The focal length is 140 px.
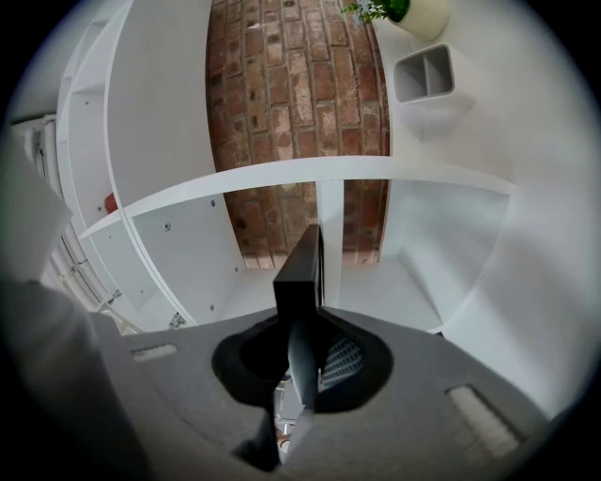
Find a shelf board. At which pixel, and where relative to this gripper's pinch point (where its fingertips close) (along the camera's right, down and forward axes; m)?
(384,282), offset (0.218, 0.061, 0.221)

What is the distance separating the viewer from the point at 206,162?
282 mm

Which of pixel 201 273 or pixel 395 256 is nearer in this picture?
pixel 201 273

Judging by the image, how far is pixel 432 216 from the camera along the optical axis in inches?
9.64

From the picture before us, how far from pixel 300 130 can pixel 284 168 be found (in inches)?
13.38

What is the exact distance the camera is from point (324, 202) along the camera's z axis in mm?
104

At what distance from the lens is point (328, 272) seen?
0.133 meters

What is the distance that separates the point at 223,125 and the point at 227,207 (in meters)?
0.256

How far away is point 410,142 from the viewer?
24.5cm

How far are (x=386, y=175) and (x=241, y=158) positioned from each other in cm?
41.1

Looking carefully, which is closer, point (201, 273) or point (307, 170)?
point (307, 170)

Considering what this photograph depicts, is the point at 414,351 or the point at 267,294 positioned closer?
the point at 414,351

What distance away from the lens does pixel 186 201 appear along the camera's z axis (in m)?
0.214

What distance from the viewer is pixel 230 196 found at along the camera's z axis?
419mm

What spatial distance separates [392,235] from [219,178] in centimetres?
41.6

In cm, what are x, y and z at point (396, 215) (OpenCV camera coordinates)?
(25.1, -6.0, 33.6)

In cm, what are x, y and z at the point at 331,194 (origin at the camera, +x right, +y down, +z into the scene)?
(2.2, -3.2, 10.1)

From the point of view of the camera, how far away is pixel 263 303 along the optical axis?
313 mm
